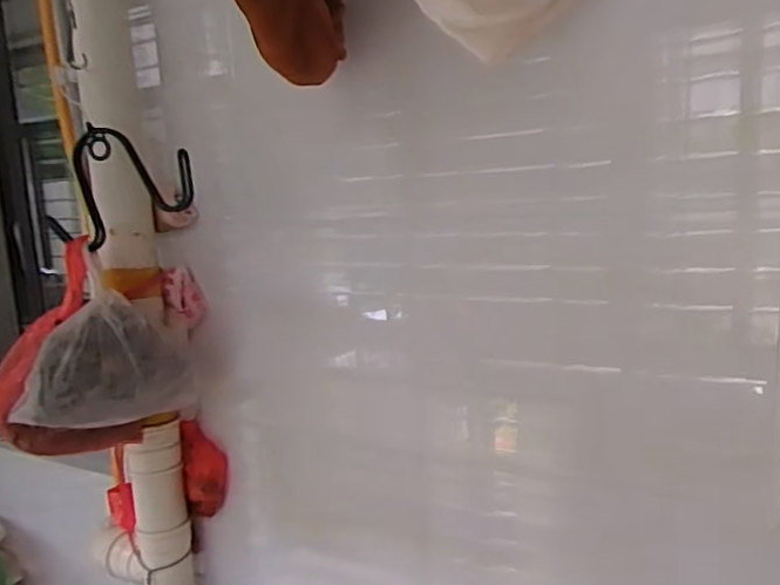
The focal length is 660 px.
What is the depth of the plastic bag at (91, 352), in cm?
84.8
